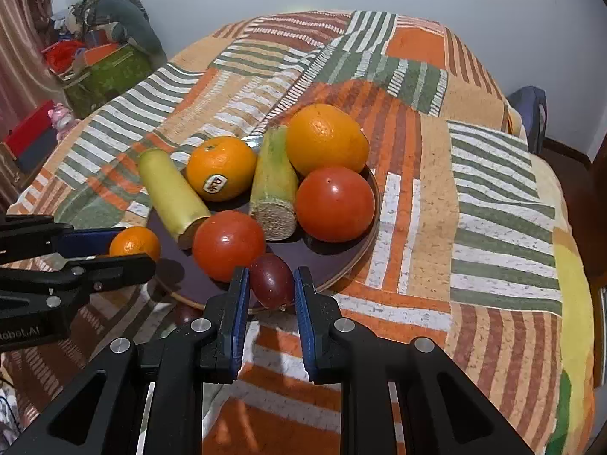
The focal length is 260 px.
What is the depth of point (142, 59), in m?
1.302
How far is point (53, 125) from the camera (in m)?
0.708
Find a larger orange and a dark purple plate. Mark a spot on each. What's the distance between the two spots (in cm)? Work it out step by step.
Larger orange: pixel (322, 137), depth ≈ 17.7 cm
Dark purple plate: pixel (329, 261), depth ≈ 16.4 cm
Gap across the image ≈ 8.3 cm
Depth gap = 17.7 − 16.4 = 1.3 cm
Distance = √(gap across the image² + depth gap²) = √(8.3² + 1.3²) = 8.4 cm
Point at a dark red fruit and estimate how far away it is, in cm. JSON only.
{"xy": [272, 284], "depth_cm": 11.2}
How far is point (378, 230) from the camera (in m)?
0.186
